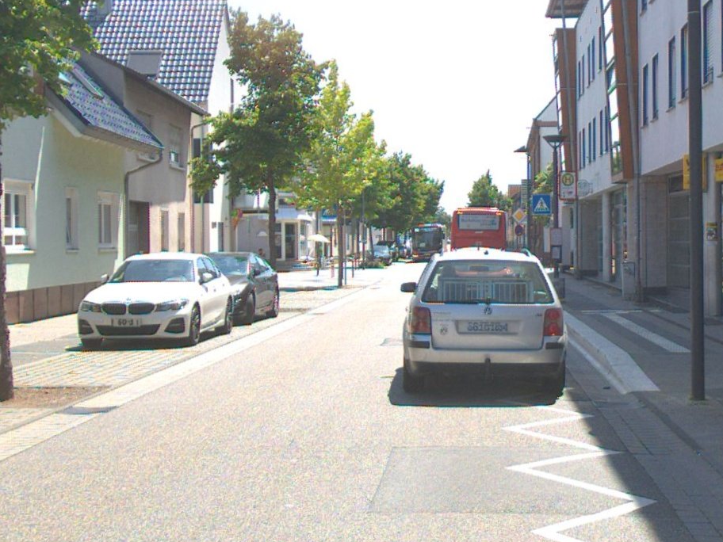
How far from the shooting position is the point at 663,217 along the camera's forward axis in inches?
1290

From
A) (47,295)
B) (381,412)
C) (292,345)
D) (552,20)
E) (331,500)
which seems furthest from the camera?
(552,20)

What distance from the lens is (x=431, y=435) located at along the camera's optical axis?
412 inches

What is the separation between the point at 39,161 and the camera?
28338mm

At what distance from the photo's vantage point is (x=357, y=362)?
57.0 ft

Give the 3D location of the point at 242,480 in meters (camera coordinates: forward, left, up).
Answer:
(8.68, 0.78, -1.33)

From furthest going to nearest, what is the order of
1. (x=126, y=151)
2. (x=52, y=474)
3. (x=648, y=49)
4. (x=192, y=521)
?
(x=126, y=151)
(x=648, y=49)
(x=52, y=474)
(x=192, y=521)

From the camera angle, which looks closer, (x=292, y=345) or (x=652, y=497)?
(x=652, y=497)

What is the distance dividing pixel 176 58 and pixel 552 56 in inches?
649

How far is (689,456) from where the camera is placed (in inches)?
370

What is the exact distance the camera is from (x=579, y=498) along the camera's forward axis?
309 inches

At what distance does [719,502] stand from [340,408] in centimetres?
506

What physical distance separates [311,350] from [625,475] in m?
11.3

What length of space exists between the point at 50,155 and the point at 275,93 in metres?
5.64

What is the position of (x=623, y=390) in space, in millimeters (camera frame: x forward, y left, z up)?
(13811, -2856, -1249)

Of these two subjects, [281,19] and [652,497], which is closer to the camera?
[652,497]

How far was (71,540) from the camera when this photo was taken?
7037mm

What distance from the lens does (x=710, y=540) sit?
269 inches

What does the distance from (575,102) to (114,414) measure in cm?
4254

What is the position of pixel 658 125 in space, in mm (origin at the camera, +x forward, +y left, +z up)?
(29846, -7030, 3294)

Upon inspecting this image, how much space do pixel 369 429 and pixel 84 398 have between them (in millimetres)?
4825

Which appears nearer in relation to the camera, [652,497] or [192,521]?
[192,521]

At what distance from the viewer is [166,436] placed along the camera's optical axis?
432 inches
